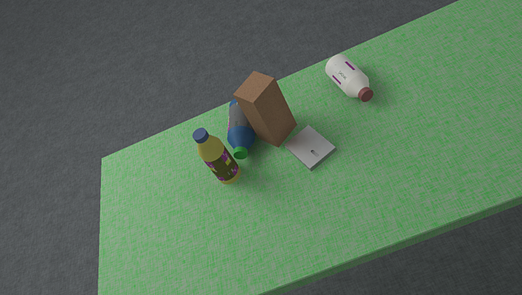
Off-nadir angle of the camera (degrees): 42°
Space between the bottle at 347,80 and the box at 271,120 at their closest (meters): 0.122 m
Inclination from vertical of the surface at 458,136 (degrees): 90°
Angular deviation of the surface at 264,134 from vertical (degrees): 0°
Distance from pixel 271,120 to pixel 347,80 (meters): 0.187 m
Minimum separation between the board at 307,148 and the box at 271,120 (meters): 0.015 m
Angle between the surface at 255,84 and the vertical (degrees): 90°
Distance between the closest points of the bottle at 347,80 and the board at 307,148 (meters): 0.105 m
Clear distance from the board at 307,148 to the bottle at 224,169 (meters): 0.110 m
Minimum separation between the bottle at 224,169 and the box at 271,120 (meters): 0.080 m
